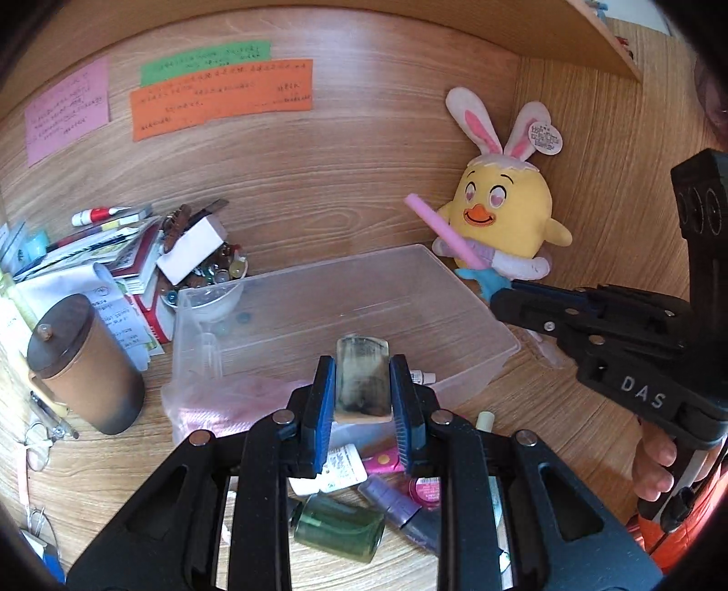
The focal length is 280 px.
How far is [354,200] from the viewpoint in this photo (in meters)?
0.361

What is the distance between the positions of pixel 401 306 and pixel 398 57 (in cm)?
31.4

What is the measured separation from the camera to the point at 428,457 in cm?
6.8

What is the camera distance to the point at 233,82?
0.207 metres

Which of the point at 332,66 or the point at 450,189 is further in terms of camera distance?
the point at 450,189

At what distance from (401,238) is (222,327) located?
11.50 inches

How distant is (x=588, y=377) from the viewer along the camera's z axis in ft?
0.255

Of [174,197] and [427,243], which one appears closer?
[174,197]

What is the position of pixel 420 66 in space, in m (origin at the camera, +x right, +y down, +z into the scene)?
(0.071, -0.289, 0.263)

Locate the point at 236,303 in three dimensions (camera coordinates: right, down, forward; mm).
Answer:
(-128, 9, 259)

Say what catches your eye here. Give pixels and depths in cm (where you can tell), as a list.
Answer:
- white bottle (339, 468): 15.5 cm
- plush chick (505, 218): 29.8 cm
- clear plastic box (473, 299)
- small smoky translucent block (362, 384): 11.5 cm
- purple tube (401, 505): 15.1 cm
- green bottle (339, 529): 12.3 cm

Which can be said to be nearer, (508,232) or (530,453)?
(530,453)

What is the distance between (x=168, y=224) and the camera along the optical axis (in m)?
0.251

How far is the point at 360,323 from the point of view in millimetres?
310

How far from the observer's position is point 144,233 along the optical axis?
0.220 metres

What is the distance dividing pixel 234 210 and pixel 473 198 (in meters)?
0.301

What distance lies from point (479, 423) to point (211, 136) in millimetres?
393

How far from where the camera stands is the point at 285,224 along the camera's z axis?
0.343 metres
